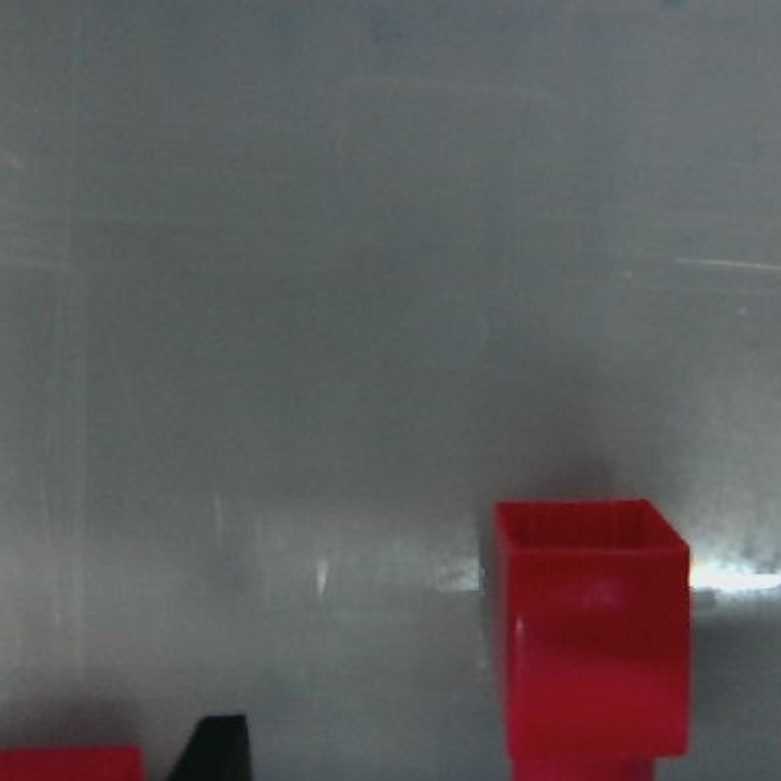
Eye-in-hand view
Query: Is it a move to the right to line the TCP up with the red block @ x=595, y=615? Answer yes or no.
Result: yes
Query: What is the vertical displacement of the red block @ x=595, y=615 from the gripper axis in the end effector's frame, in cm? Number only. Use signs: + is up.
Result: 2.1
